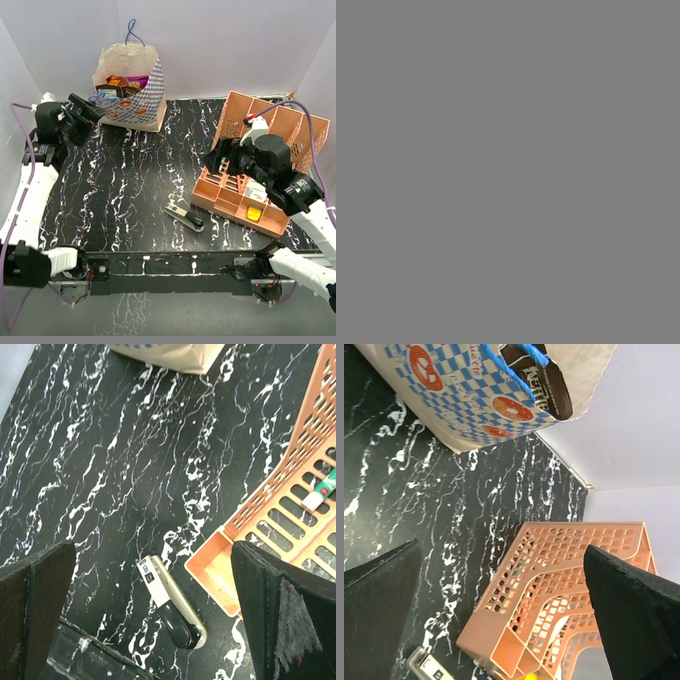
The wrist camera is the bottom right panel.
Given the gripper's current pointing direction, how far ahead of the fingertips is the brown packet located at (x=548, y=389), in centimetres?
21.4 cm

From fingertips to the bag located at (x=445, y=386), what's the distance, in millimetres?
227 mm

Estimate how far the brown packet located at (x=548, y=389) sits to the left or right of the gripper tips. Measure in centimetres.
4.8 cm right

